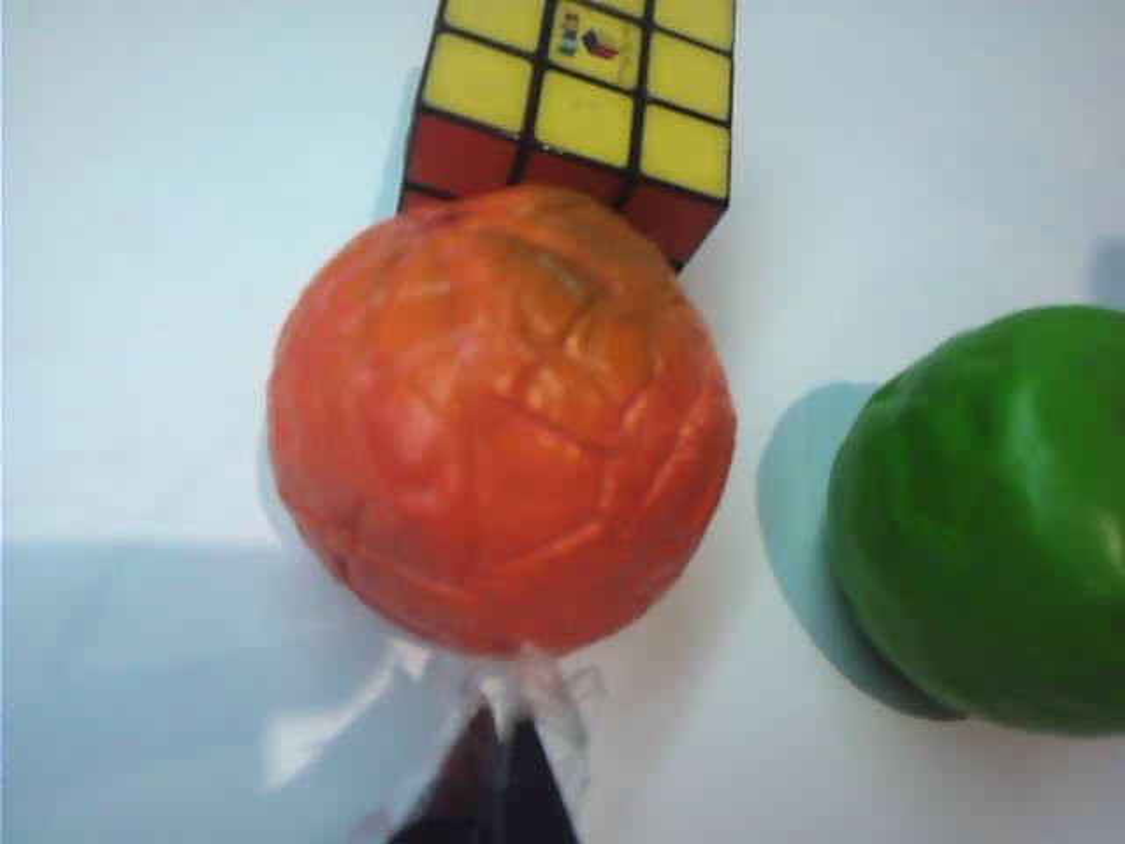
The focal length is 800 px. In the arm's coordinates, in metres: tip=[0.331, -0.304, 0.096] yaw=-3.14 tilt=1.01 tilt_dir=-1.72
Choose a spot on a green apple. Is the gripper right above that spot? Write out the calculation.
Green apple: at (994, 517)
Spot straight below the gripper: (446, 779)
Gap right in the image ~ 0.080 m
Gap up in the image ~ 0.039 m
Image right, in the arm's axes = (cos(yaw), sin(yaw)) = (cos(-3.14), sin(-3.14)) = (-1.000, -0.002)
Image up, in the arm's axes = (-sin(yaw), cos(yaw)) = (0.002, -1.000)
Move = gap right * image right + gap up * image up = 0.080 * (-1.000, -0.002) + 0.039 * (0.002, -1.000) = (-0.080, -0.039) m
Goal = tip + move = (0.331, -0.304) + (-0.080, -0.039) = (0.251, -0.343) m
Length of the move = sqrt((-0.080)**2 + (-0.039)**2) = 0.089 m
Lined up (within 0.02 m)? 0.089 >= 0.02, so no
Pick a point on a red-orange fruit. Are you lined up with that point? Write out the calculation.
Red-orange fruit: at (501, 424)
Spot straight below the gripper: (446, 779)
Gap right in the image ~ -0.004 m
Gap up in the image ~ 0.035 m
Image right, in the arm's axes = (cos(yaw), sin(yaw)) = (cos(-3.14), sin(-3.14)) = (-1.000, -0.002)
Image up, in the arm's axes = (-sin(yaw), cos(yaw)) = (0.002, -1.000)
Move = gap right * image right + gap up * image up = -0.004 * (-1.000, -0.002) + 0.035 * (0.002, -1.000) = (0.004, -0.035) m
Goal = tip + move = (0.331, -0.304) + (0.004, -0.035) = (0.335, -0.339) m
Length of the move = sqrt(0.004**2 + (-0.035)**2) = 0.035 m
Lined up (within 0.02 m)? 0.035 >= 0.02, so no
